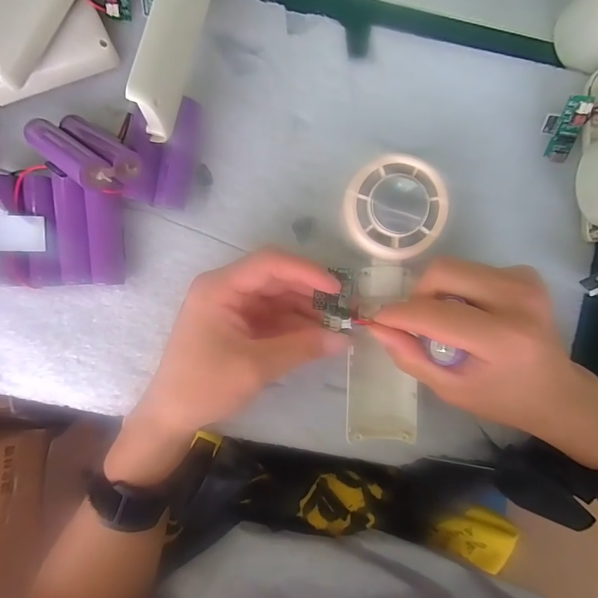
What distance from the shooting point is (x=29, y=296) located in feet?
0.857

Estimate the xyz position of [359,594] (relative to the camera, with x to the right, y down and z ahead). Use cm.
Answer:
(4.1, 19.7, 25.4)

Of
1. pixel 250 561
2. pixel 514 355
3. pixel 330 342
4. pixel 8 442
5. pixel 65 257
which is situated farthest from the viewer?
pixel 8 442

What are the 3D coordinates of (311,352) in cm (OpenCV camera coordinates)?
(0.7, 2.9, 21.5)

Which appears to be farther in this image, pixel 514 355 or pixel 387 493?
pixel 387 493

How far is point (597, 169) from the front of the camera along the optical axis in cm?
22.5

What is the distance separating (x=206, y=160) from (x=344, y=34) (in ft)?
0.397

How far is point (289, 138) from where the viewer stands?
259 millimetres

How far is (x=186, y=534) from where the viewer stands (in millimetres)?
322

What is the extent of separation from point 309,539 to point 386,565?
0.058 m

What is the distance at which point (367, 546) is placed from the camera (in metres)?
0.290

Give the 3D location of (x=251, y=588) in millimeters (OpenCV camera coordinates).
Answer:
(-31, 189, 254)

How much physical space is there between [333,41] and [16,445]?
78.5 cm

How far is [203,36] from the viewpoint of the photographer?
0.831ft

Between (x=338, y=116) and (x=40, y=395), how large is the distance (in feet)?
0.884

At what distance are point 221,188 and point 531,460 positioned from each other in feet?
0.866

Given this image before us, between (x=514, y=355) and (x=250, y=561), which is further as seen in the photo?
(x=250, y=561)

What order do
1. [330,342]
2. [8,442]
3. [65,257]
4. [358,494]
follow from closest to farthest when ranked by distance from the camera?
[330,342], [65,257], [358,494], [8,442]

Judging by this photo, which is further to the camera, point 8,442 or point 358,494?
point 8,442

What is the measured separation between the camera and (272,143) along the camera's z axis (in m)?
0.260

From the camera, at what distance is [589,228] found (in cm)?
24.6

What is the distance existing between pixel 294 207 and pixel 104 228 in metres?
0.118

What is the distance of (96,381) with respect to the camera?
26.4 centimetres
